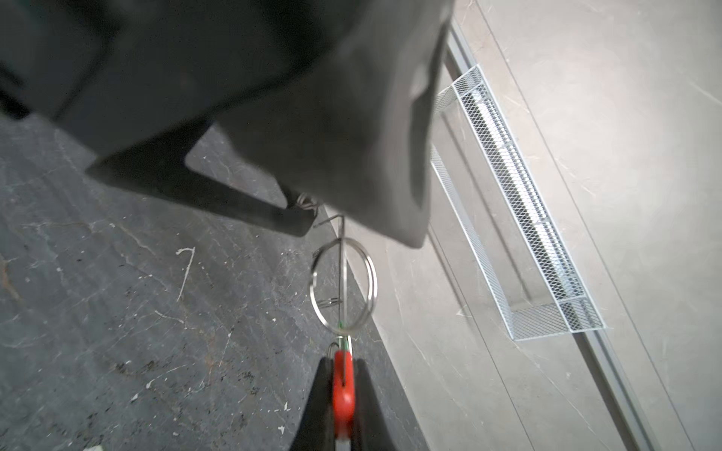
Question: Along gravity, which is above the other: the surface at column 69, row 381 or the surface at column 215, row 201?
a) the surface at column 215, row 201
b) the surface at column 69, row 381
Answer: a

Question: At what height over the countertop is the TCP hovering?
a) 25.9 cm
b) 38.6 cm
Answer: a

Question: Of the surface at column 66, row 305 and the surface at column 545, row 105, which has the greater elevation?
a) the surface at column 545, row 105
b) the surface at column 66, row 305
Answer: a

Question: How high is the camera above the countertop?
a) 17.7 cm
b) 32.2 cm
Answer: b

